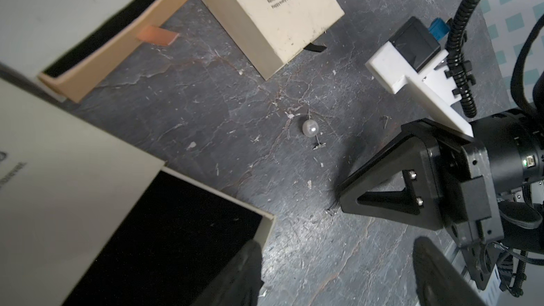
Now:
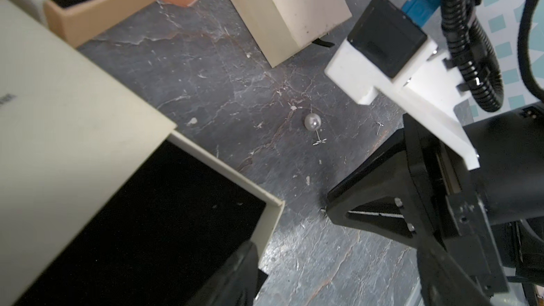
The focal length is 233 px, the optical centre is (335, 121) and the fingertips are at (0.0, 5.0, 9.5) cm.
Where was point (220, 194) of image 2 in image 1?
[217, 213]
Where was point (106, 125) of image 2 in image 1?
[102, 173]
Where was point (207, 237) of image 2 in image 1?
[208, 251]
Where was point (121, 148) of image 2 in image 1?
[117, 191]
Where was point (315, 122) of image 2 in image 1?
[313, 128]
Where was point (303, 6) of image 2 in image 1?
[286, 17]
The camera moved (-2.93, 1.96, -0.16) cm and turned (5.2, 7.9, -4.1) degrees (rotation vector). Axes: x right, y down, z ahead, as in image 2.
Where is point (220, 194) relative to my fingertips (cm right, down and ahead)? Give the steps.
Match in image 1: (217, 213)
Lens distortion: small
Without the rotation = (217, 213) rotated by (-5.2, -7.9, 4.1) degrees = (159, 237)
Shift in x = 159 - 220 = -61 px
Pixels from centre = 159 - 335 = -176 px
Depth = (focal length * move right - pixels from centre * move ahead) / shift = (233 * (-2.93) - (-176) * (-0.16)) / (-61) = (-682.69 - 28.16) / (-61) = -710.85 / (-61) = 11.7 cm
Right of the camera ~ -5.8 cm
Down from the camera ~ 3.4 cm
Offset = (right, down, depth) - fingertips = (-5.8, 3.4, 11.7) - (0.0, 5.0, 9.5) = (-5.8, -1.6, 2.2) cm
Between the fingers? no
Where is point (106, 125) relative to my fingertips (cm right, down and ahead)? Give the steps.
Match in image 1: (102, 173)
Lens distortion: small
Without the rotation = (102, 173) rotated by (-5.2, -7.9, 4.1) degrees = (15, 185)
Shift in x = 15 - 106 = -91 px
Pixels from centre = 15 - 335 = -320 px
Depth = (focal length * move right - pixels from centre * move ahead) / shift = (233 * (-2.93) - (-320) * (-0.16)) / (-91) = (-682.69 - 51.2) / (-91) = -733.89 / (-91) = 8.1 cm
Right of the camera = (x - centre x) * depth / focal length = (106 - 335) * 8.1 / 233 = -8.0 cm
Down from the camera = (y - centre y) * depth / focal length = (125 - 121) * 8.1 / 233 = 0.1 cm
Offset = (right, down, depth) - fingertips = (-8.0, 0.1, 8.1) - (0.0, 5.0, 9.5) = (-8.0, -4.9, -1.4) cm
Between the fingers? no
